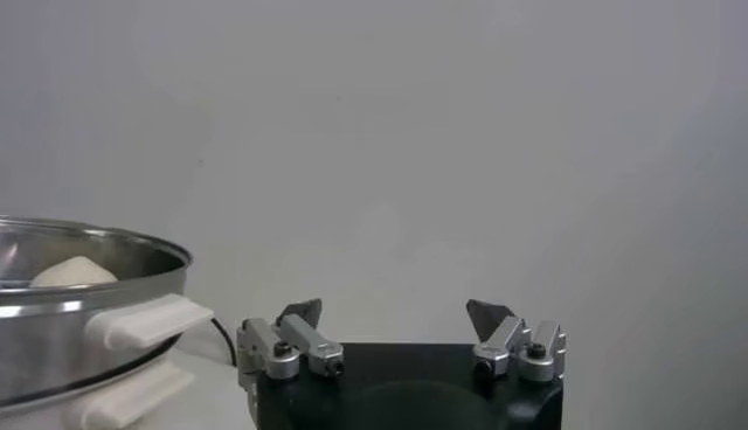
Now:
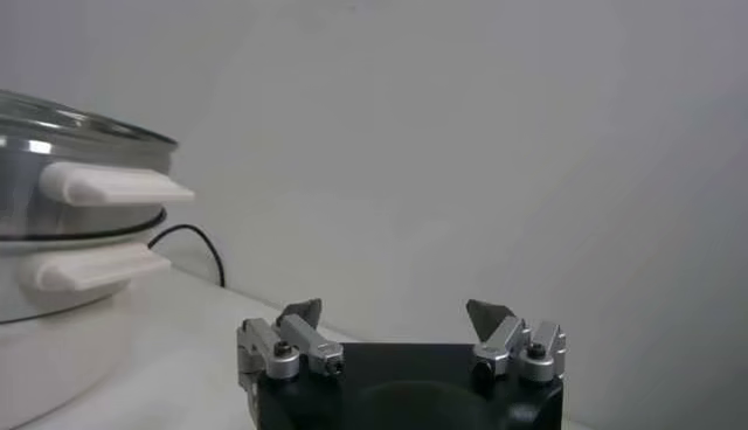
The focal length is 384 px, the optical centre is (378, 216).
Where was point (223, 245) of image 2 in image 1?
[231, 325]
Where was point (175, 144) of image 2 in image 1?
[190, 259]
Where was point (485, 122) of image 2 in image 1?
[466, 190]
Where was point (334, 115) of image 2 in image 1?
[327, 193]
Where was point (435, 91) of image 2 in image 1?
[417, 166]
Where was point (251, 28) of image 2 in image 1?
[242, 120]
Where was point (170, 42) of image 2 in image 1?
[166, 138]
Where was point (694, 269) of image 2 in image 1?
[674, 311]
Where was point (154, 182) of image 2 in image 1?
[179, 309]
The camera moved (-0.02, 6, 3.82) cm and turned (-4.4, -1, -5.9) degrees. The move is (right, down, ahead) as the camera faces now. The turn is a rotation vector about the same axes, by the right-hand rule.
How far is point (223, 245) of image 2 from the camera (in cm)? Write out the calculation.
Same point in image 1: (231, 325)
Lens distortion: small
Corrected for the turn = (231, 325) rotated by (4.4, 1, 5.9) degrees = (232, 278)
Parallax in y = 278 - 245 = 33 px
Pixels from centre = 278 - 216 = 62 px
Depth = (focal length × move down - pixels from centre × move ahead) / parallax = (384 × 6 - 62 × 3.82) / 33 = (2304 - 236.84) / 33 = 2067.16 / 33 = 62.6 cm
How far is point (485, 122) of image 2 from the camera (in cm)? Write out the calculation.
Same point in image 1: (466, 190)
Lens distortion: small
Corrected for the turn = (466, 190) rotated by (4.4, 1, 5.9) degrees = (478, 170)
Parallax in y = 170 - 122 = 48 px
Pixels from centre = 170 - 216 = -46 px
Depth = (focal length × move down - pixels from centre × move ahead) / parallax = (384 × 6 - (-46) × 3.82) / 48 = (2304 - (-175.72)) / 48 = 2479.72 / 48 = 51.7 cm
